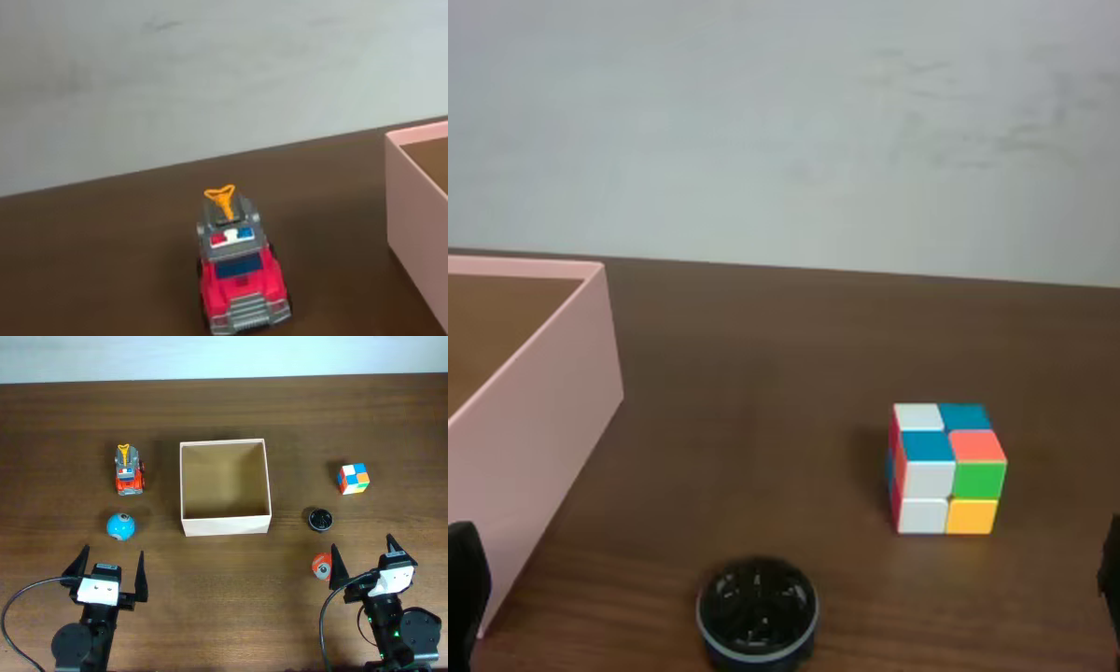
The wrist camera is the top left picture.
<question>For my lab report, what is the width of the red toy truck at <238, 281>?</question>
<answer>5.2 cm</answer>
<question>How long is the red toy truck at <238, 281> in reality?</question>
<answer>10.9 cm</answer>
<question>What's the depth of the red toy truck at <238, 281> in this frame?</question>
<answer>33.3 cm</answer>
